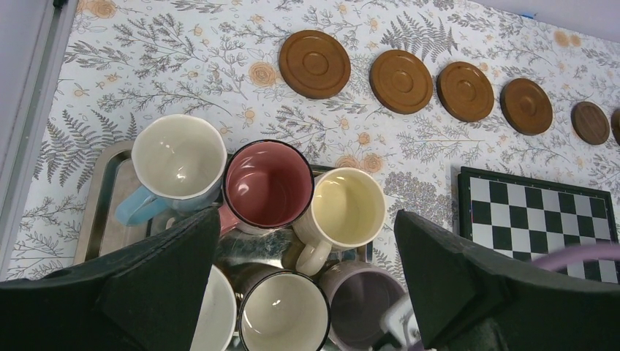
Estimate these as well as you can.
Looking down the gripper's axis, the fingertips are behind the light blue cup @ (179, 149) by 16.6 cm.
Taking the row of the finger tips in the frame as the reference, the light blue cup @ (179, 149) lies above it.
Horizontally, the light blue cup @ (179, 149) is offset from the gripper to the left.
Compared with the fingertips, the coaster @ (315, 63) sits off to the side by 0.8 cm to the right.
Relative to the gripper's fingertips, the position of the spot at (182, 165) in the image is higher.
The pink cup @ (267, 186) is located 26.7 cm from the end effector's fingertips.
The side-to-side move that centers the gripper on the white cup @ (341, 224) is 4.2 cm to the right.
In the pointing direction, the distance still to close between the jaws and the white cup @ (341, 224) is 14.3 cm.
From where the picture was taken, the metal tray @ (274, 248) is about 40.0 cm away.
